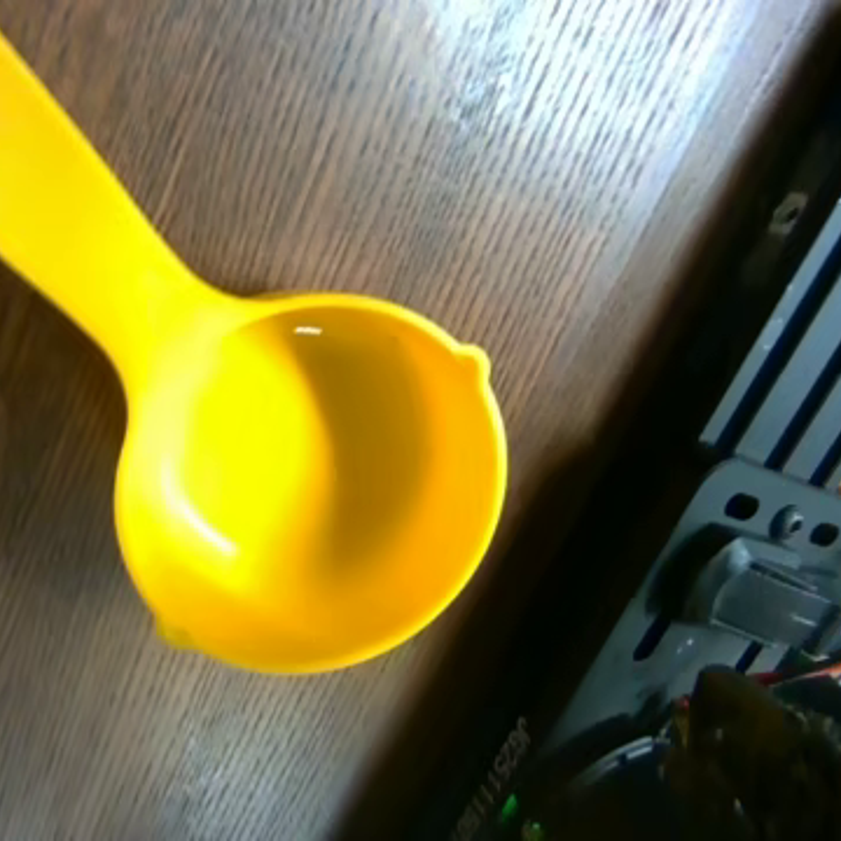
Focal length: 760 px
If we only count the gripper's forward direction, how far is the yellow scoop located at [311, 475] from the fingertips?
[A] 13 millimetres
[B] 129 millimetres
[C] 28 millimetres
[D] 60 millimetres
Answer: D
